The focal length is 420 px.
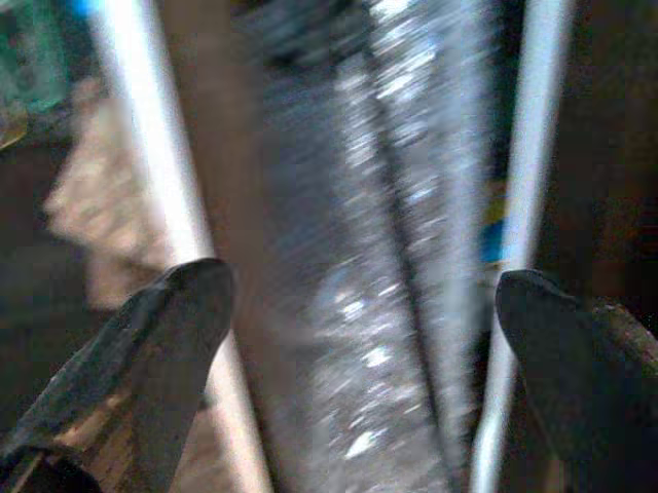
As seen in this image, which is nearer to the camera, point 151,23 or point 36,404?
point 36,404

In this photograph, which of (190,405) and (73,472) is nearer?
(73,472)

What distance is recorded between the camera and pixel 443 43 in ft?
0.549

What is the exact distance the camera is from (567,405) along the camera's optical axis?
0.077 m

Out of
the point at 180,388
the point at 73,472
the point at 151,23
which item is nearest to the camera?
the point at 73,472

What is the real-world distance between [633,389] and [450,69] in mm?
143

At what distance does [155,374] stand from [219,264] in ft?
0.115

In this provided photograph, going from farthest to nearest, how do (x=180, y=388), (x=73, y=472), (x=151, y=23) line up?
(x=151, y=23), (x=180, y=388), (x=73, y=472)

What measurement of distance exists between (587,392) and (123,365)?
7.6 cm

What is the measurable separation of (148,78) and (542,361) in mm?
184

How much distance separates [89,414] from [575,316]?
0.254ft

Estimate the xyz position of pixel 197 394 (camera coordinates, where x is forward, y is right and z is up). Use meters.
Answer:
(0.081, -0.025, -0.030)

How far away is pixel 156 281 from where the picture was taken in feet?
0.261

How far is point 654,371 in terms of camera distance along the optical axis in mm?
62

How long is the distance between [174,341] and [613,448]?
7.3 centimetres

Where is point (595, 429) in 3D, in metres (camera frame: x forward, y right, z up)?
(0.069, 0.045, -0.031)

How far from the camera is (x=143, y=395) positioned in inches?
2.42

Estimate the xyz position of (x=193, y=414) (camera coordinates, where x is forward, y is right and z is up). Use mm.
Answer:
(79, -25, -33)

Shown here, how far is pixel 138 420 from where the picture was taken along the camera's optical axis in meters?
0.061

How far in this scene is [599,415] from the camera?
0.069 metres

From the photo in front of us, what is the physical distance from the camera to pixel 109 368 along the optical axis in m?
0.060

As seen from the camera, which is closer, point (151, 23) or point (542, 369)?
point (542, 369)

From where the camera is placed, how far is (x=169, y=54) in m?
0.194
